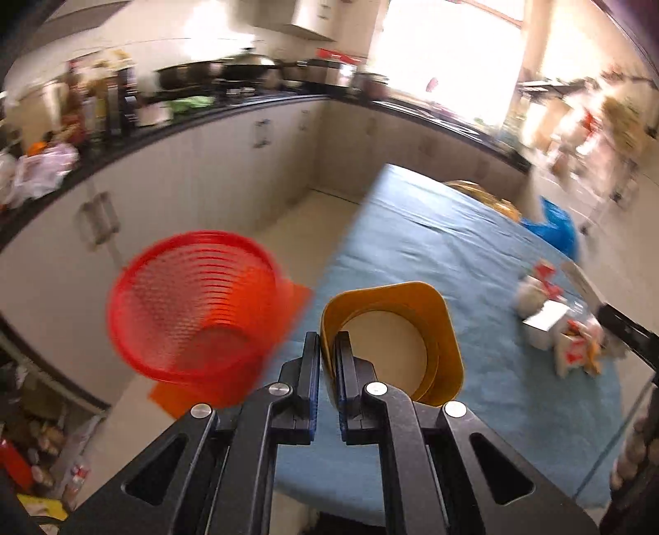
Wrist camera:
Input: How much more distant from the viewpoint is the dark kitchen counter @ (231, 107) than point (463, 259)?
[A] 827 millimeters
[B] 1276 millimeters
[C] 536 millimeters
[D] 347 millimeters
Output: D
Input: What distance separates point (405, 183) from the camera?
[A] 549 millimeters
[B] 795 millimeters
[C] 380 millimeters
Output: A
Input: How far apart are point (463, 259) and the blue-clothed table @ (433, 247) in real space, point to point?
[A] 33 millimeters
[B] 18 millimeters
[C] 105 millimeters
[D] 58 millimeters
Output: D
